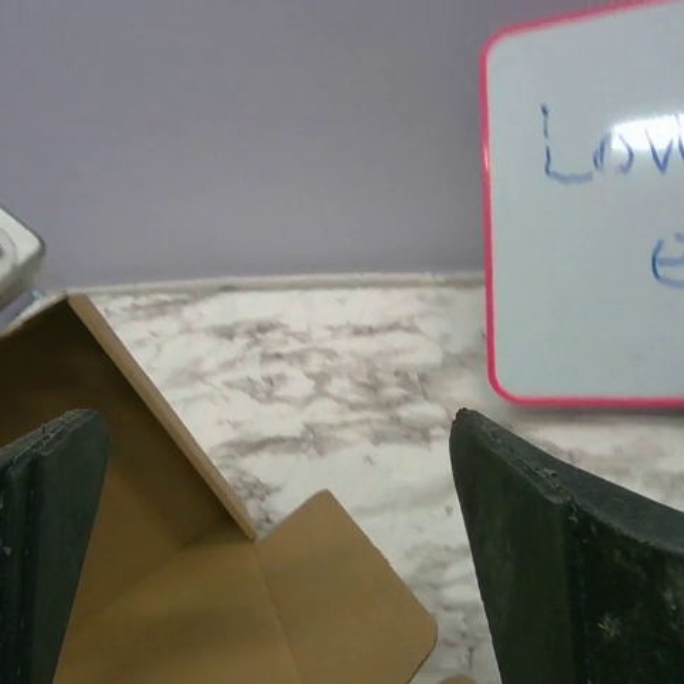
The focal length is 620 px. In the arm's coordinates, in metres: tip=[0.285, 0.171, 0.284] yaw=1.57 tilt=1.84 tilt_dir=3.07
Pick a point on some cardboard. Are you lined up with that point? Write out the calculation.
Cardboard: pixel (211, 606)
Going straight down, the gripper lands: below the picture
Error right in the picture ≈ -0.119 m
Error up in the picture ≈ 0.127 m
Picture right, in the arm's axes = (cos(yaw), sin(yaw)) = (cos(1.57), sin(1.57)) = (0.001, 1.000)
Picture up, in the arm's axes = (-sin(yaw), cos(yaw)) = (-1.000, 0.001)
Move = error right · picture right + error up · picture up = -0.119 · (0.001, 1.000) + 0.127 · (-1.000, 0.001) = (-0.127, -0.119) m
Goal = tip + move = (0.285, 0.171) + (-0.127, -0.119) = (0.158, 0.052) m
Distance to move = √((-0.127)² + (-0.119)²) = 0.174 m
Lined up (within 0.02 m)? 0.174 ≥ 0.02, so no
